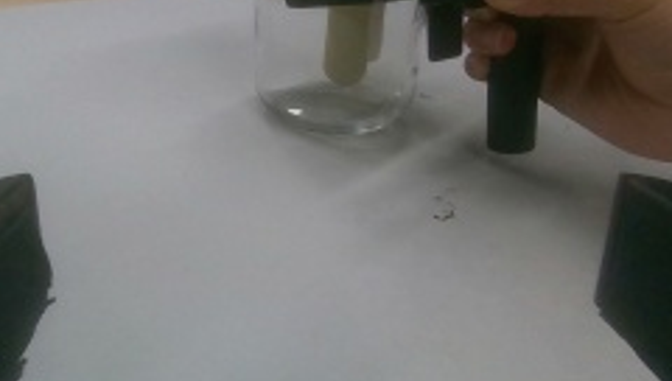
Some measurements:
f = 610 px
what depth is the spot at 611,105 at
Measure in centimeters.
27.7
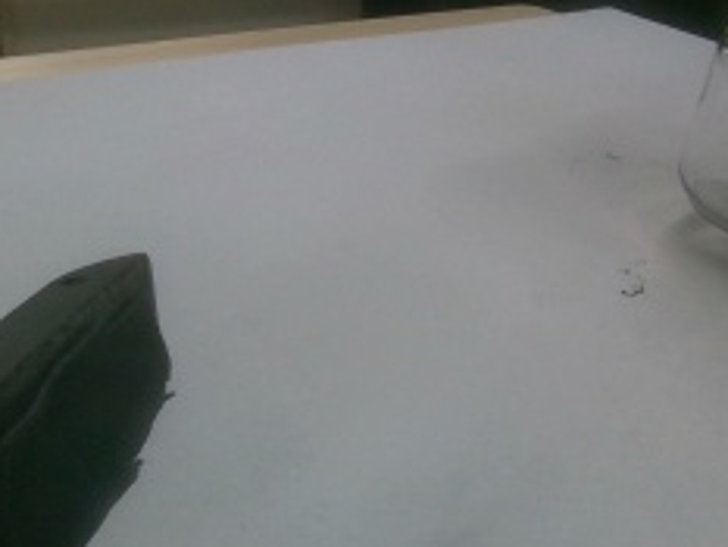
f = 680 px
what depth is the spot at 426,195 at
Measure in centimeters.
30.7
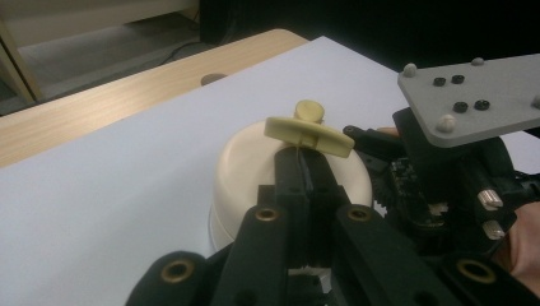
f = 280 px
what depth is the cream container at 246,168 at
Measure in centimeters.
11.8
